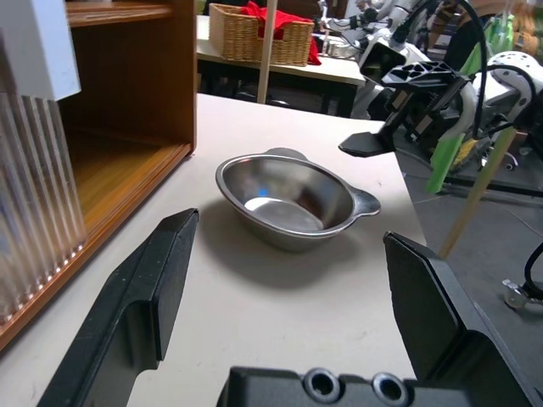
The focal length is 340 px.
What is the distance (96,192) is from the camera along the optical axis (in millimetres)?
294

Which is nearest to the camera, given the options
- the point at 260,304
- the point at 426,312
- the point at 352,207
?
the point at 426,312

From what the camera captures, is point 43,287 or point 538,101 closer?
point 43,287

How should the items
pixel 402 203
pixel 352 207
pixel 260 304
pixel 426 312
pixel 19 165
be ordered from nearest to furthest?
pixel 426 312 → pixel 19 165 → pixel 260 304 → pixel 352 207 → pixel 402 203

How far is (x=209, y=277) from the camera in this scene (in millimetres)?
257

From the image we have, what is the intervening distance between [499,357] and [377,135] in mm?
341

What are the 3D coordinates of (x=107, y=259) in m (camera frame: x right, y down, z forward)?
(-0.127, 0.043, 0.255)

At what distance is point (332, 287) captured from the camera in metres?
0.267

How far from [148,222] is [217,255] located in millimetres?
75

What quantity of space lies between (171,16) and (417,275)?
0.333 m

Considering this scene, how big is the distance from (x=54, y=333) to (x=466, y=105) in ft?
1.249

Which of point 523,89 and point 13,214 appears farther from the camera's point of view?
point 523,89

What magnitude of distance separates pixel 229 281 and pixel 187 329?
5.0cm

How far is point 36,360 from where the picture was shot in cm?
18.5

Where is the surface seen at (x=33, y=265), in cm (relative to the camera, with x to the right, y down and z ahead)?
(-13.6, 3.5, 18.8)

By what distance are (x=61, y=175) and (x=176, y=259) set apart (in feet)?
0.491

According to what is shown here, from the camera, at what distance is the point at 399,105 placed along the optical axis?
1.133 ft

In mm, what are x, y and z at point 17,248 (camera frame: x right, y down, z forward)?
(-135, 23, 173)

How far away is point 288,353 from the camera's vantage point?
0.212 metres

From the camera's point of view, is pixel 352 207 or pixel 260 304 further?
pixel 352 207

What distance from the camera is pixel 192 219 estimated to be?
0.102 meters

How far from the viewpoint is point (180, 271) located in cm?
8.9

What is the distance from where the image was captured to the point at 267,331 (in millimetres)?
224
